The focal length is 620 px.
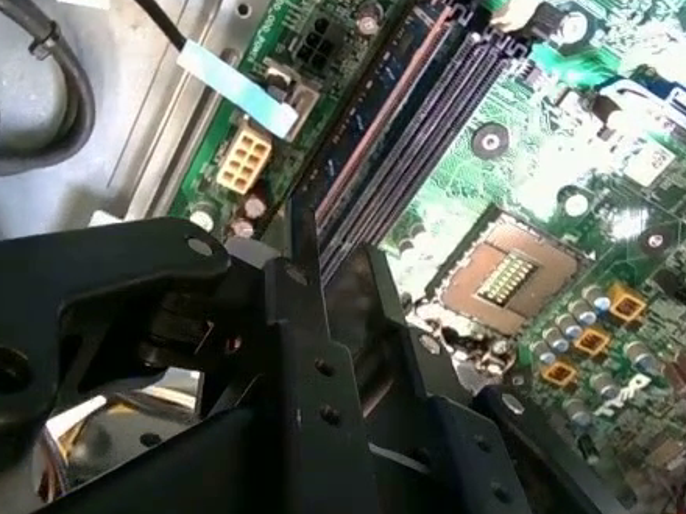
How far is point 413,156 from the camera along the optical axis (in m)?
0.196

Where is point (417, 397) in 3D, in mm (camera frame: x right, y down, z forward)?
(12, 24, 103)

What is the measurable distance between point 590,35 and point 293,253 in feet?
0.390

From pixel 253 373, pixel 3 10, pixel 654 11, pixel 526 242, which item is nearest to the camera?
pixel 253 373

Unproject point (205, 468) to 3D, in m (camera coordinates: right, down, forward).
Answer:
(-0.016, 0.025, 0.072)

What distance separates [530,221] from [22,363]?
183 mm

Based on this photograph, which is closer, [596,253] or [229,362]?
[229,362]

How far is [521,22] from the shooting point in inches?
6.48

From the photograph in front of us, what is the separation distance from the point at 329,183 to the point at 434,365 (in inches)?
2.71

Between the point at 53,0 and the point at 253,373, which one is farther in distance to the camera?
the point at 53,0

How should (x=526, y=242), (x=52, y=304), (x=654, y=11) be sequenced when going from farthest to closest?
(x=526, y=242), (x=654, y=11), (x=52, y=304)

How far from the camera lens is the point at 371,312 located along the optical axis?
131mm

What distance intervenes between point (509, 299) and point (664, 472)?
125mm

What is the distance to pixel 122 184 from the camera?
21.2 centimetres

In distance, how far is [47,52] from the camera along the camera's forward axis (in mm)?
173

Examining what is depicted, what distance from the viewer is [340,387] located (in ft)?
0.287

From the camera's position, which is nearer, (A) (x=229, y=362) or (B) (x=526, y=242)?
(A) (x=229, y=362)

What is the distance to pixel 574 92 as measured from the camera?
19.4 centimetres

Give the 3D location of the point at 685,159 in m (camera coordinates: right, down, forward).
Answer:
(0.112, -0.032, 0.210)

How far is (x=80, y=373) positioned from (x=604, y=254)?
0.634 ft

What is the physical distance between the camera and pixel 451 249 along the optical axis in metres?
0.221

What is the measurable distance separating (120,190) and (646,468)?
0.256 m

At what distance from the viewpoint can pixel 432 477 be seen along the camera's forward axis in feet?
0.284
